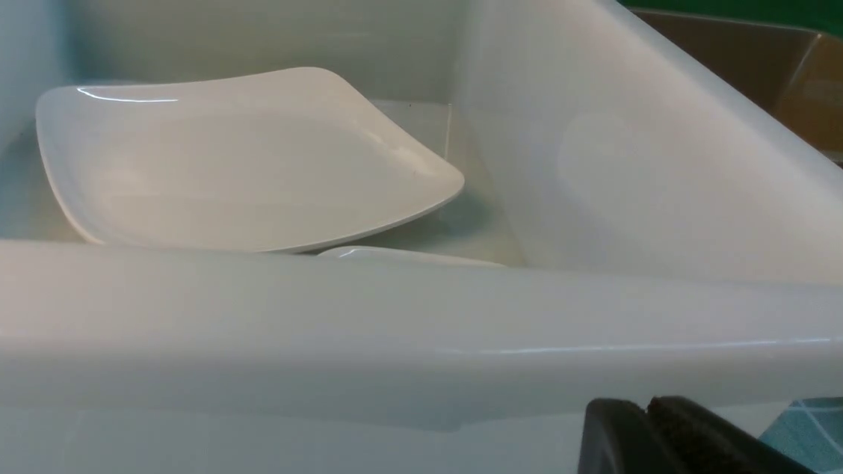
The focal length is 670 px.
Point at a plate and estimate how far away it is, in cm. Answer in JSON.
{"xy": [257, 163], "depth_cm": 46.6}
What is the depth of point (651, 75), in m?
0.288
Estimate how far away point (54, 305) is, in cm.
11.4
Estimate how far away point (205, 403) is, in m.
0.120
